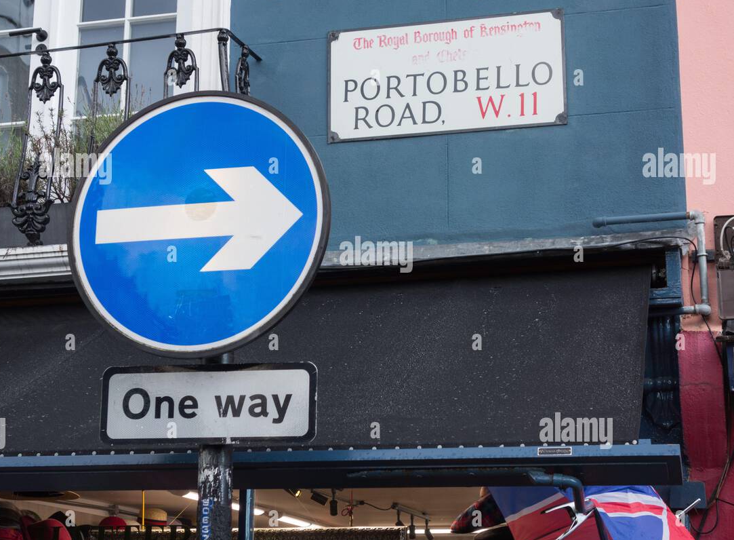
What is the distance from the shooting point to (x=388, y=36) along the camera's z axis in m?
5.76

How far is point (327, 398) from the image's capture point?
487 centimetres

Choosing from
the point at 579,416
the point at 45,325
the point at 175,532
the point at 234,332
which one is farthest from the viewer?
the point at 175,532

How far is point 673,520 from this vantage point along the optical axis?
484 centimetres

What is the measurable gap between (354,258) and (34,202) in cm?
188

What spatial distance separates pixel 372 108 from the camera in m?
5.70

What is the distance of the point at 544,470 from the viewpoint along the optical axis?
15.0ft

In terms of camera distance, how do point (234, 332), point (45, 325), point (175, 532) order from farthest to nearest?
point (175, 532) → point (45, 325) → point (234, 332)

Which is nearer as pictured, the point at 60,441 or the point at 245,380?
the point at 245,380

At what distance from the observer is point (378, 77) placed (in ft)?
18.7

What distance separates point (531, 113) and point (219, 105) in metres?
2.94

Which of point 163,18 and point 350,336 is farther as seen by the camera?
point 163,18

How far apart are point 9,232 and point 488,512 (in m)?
3.20

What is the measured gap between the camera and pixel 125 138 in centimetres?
292

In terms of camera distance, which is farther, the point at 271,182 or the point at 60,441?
the point at 60,441

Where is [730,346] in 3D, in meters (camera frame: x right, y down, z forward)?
(1.87, 0.40, 5.09)

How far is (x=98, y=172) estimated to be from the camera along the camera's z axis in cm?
296

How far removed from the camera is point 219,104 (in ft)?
9.57

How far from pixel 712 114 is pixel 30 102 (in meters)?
3.99

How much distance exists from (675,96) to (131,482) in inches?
140

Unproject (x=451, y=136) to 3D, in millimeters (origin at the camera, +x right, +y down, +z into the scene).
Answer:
(473, -747, 5552)

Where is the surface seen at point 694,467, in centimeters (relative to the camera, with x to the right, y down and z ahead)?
(176, 106, 529)

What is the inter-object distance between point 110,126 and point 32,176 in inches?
21.8
